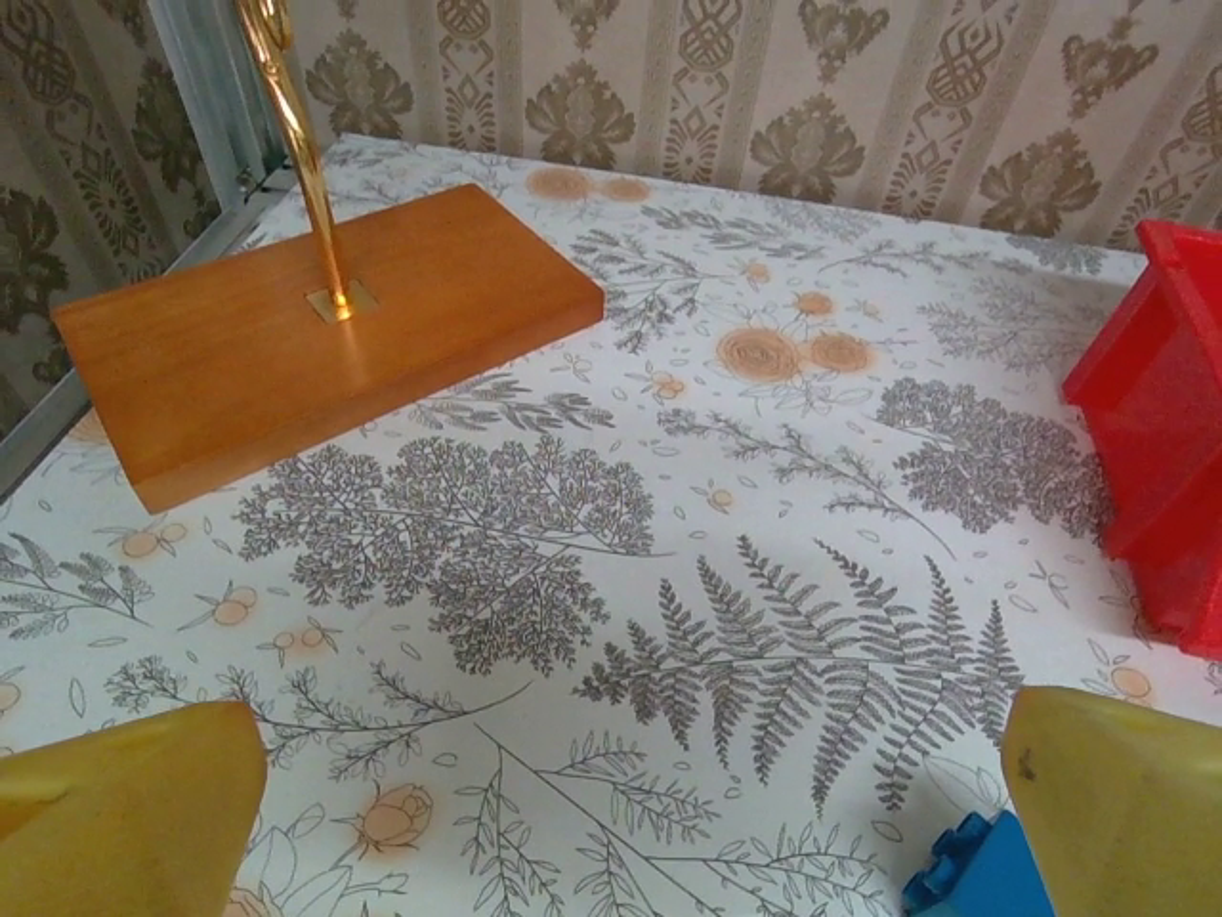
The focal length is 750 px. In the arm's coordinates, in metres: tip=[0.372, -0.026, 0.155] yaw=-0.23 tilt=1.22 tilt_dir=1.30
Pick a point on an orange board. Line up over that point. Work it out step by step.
Orange board: at (214, 373)
Going straight down, the gripper lands: below the image
Offset right in the image ≈ -0.157 m
Offset up in the image ≈ 0.195 m
Image right, in the arm's axes = (cos(yaw), sin(yaw)) = (cos(-0.23), sin(-0.23)) = (0.974, -0.228)
Image up, in the arm's axes = (-sin(yaw), cos(yaw)) = (0.228, 0.974)
Move = offset right × image right + offset up × image up = -0.157 × (0.974, -0.228) + 0.195 × (0.228, 0.974) = (-0.108, 0.226) m
Goal = tip + move = (0.372, -0.026) + (-0.108, 0.226) = (0.264, 0.200) m
Distance to move = √((-0.108)² + 0.226²) = 0.250 m
Already lined up (within 0.02 m)? 0.250 ≥ 0.02, so no
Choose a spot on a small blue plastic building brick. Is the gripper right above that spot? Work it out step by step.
Small blue plastic building brick: at (982, 874)
Going straight down, the gripper lands: below the image
Offset right in the image ≈ 0.098 m
Offset up in the image ≈ 0.014 m
Image right, in the arm's axes = (cos(yaw), sin(yaw)) = (cos(-0.23), sin(-0.23)) = (0.974, -0.228)
Image up, in the arm's axes = (-sin(yaw), cos(yaw)) = (0.228, 0.974)
Move = offset right × image right + offset up × image up = 0.098 × (0.974, -0.228) + 0.014 × (0.228, 0.974) = (0.099, -0.009) m
Goal = tip + move = (0.372, -0.026) + (0.099, -0.009) = (0.471, -0.035) m
Distance to move = √(0.099² + (-0.009)²) = 0.099 m
Lined up (within 0.02 m)? 0.099 ≥ 0.02, so no
